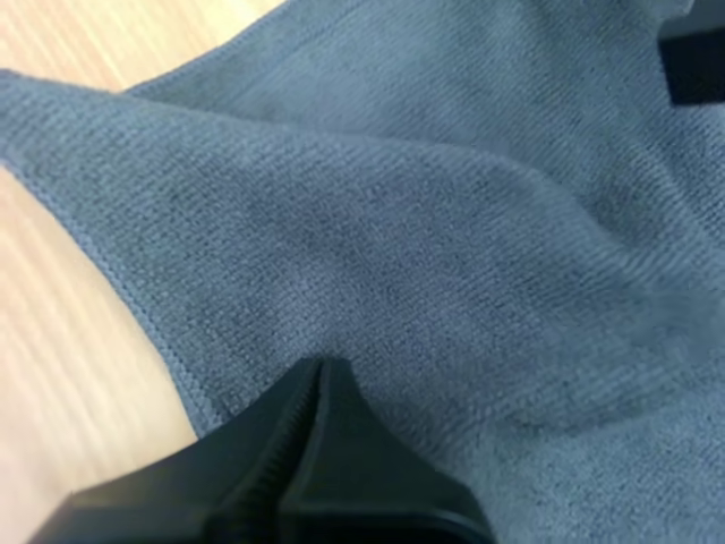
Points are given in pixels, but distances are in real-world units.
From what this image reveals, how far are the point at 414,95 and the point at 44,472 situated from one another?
160 millimetres

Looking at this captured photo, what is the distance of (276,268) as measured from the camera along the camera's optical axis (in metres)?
0.134

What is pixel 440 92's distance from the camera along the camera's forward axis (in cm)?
15.2

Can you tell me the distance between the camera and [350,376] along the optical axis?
11.4cm

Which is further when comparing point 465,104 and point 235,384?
point 465,104

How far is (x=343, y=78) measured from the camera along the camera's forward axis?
0.149 metres

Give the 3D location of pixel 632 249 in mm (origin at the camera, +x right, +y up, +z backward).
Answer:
(87, 6, -146)

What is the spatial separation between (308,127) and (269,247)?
44 millimetres

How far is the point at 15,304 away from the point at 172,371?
4.9 centimetres

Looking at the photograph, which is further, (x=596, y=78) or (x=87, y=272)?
(x=596, y=78)

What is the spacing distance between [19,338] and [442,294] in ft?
0.407

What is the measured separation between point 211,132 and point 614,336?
13.9 centimetres

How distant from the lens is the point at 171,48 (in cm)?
14.1

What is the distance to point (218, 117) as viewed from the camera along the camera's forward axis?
0.429ft

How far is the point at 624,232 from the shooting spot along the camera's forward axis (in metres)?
0.148

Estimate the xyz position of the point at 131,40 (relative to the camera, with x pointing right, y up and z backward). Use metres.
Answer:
(-0.076, 0.073, -0.139)

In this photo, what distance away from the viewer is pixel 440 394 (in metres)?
0.133

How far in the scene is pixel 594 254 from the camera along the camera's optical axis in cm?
14.2

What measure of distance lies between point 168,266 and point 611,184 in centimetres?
14.7

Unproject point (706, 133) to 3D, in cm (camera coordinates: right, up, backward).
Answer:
(11.4, 4.6, -14.8)

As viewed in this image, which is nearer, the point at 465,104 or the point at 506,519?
the point at 506,519
